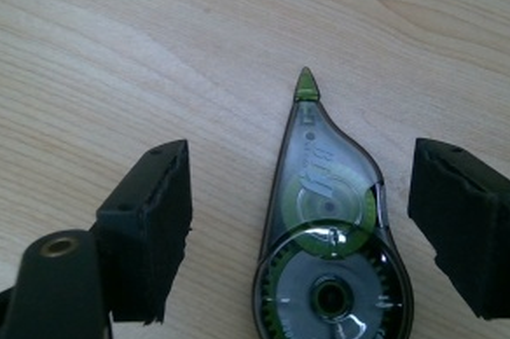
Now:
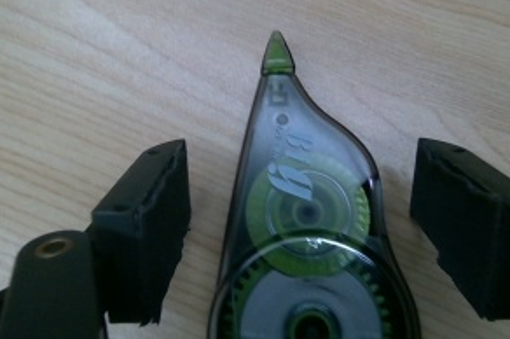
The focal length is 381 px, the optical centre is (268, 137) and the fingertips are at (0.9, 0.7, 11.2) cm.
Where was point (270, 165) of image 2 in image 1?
[301, 171]
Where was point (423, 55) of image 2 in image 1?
[420, 89]
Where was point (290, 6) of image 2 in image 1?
[315, 46]
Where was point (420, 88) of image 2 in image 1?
[417, 115]
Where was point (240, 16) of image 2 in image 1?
[275, 53]
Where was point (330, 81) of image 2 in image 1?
[346, 107]
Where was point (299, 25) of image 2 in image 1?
[322, 62]
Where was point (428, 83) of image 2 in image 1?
[424, 111]
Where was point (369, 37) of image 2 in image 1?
[377, 74]
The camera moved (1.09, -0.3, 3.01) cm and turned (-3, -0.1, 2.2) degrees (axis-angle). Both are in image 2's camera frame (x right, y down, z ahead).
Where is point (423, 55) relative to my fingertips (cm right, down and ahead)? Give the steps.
In image 1: (420, 89)
Lens distortion: small
Without the rotation = (420, 89) rotated by (3, 0.1, -2.2) degrees = (420, 63)
Disparity in y = 63 - 55 = 8 px, too small to triangulate
Estimated depth ~ 12.3 cm
Right of the camera = (x - centre x) * depth / focal length = (423 - 268) * 12.3 / 381 = 5.0 cm
Down from the camera = (y - centre y) * depth / focal length = (55 - 137) * 12.3 / 381 = -2.6 cm
From the fingertips = (right, down, depth) - fingertips = (5.0, -2.6, 12.3) - (0.9, 0.7, 11.2) = (4.1, -3.3, 1.1) cm
Between the fingers? no
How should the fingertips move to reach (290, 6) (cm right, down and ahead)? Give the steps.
In image 1: (315, 46)
Lens distortion: small
Without the rotation = (315, 46) rotated by (3, 0.1, -2.2) degrees = (312, 23)
Disparity in x = 312 - 290 = 22 px
Pixels from centre = 312 - 268 = 44 px
Depth = (focal length * move right - pixels from centre * move ahead) / disparity = (381 * 1.09 - 44 * 3.01) / 22 = (415.29 - 132.44) / 22 = 282.85 / 22 = 12.9 cm
Right of the camera = (x - centre x) * depth / focal length = (290 - 268) * 12.9 / 381 = 0.7 cm
Down from the camera = (y - centre y) * depth / focal length = (6 - 137) * 12.9 / 381 = -4.4 cm
From the fingertips = (right, down, depth) - fingertips = (0.7, -4.4, 12.9) - (0.9, 0.7, 11.2) = (-0.2, -5.1, 1.7) cm
Between the fingers? no
